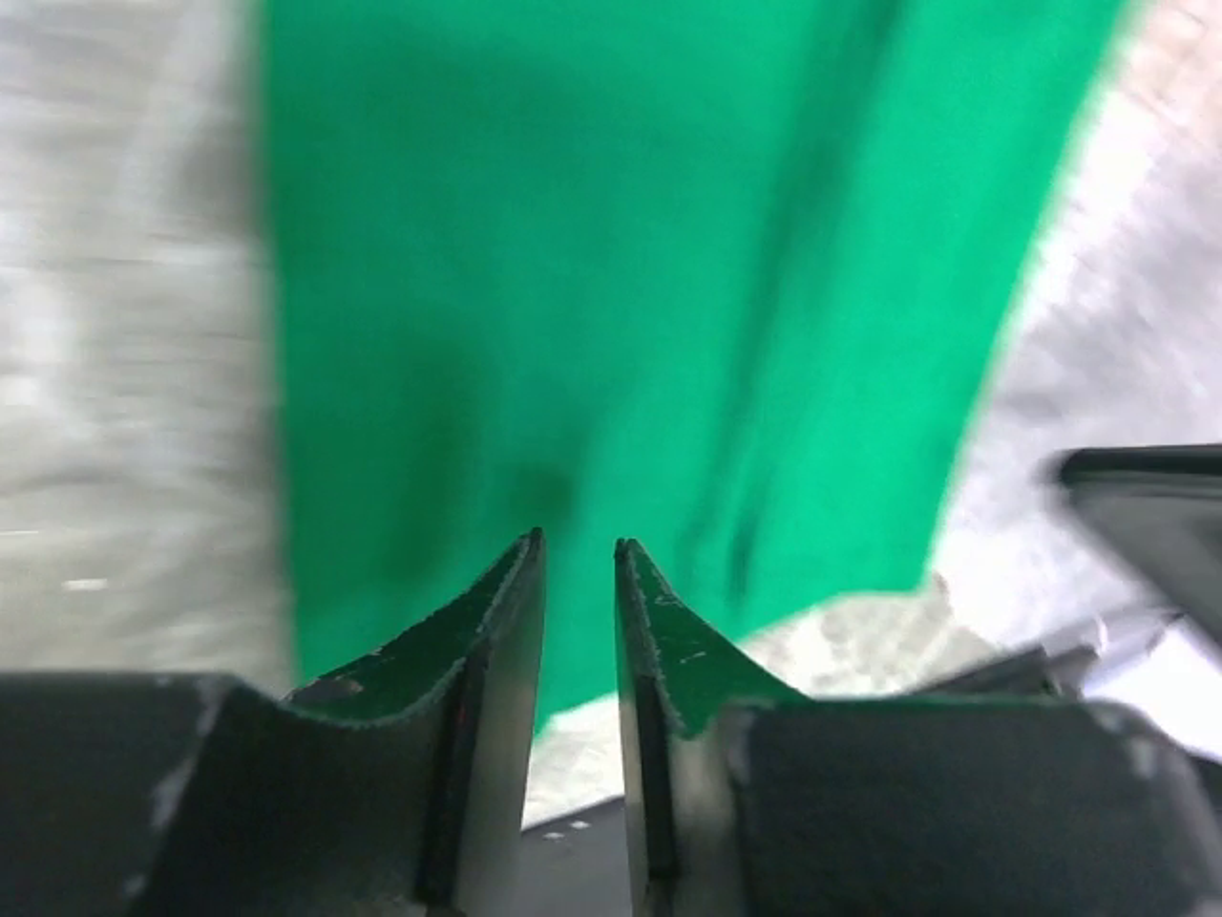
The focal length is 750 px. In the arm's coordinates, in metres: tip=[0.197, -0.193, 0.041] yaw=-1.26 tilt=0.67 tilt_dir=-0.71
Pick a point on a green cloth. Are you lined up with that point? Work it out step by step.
Green cloth: pixel (655, 272)
Spot straight below the gripper: (504, 478)
Gap right in the image ≈ 0.039 m
Gap up in the image ≈ 0.043 m
Image right, in the arm's axes = (cos(yaw), sin(yaw)) = (cos(-1.26), sin(-1.26)) = (0.306, -0.952)
Image up, in the arm's axes = (-sin(yaw), cos(yaw)) = (0.952, 0.306)
Move = gap right * image right + gap up * image up = 0.039 * (0.306, -0.952) + 0.043 * (0.952, 0.306) = (0.053, -0.024) m
New position = tip + move = (0.197, -0.193) + (0.053, -0.024) = (0.250, -0.217) m
Distance to move = sqrt(0.053^2 + (-0.024)^2) = 0.058 m
Lined up (within 0.02 m)? 0.058 >= 0.02, so no
